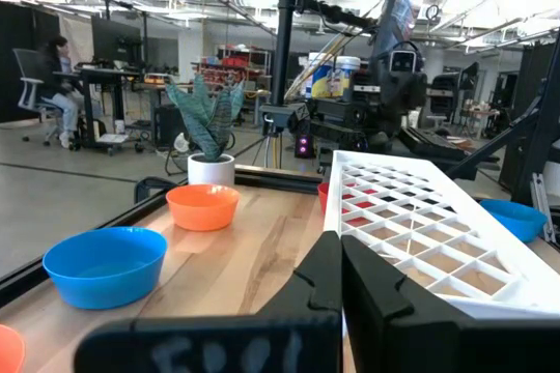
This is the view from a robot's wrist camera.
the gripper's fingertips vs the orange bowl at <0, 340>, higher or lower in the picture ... higher
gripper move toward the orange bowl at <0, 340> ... left by 10.1 inches, then down by 5.7 inches, then forward by 4.3 inches
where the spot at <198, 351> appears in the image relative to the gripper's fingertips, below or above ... below
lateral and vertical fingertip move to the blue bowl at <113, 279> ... left by 8.7 inches, then down by 6.0 inches
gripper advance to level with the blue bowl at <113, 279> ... 7.9 inches
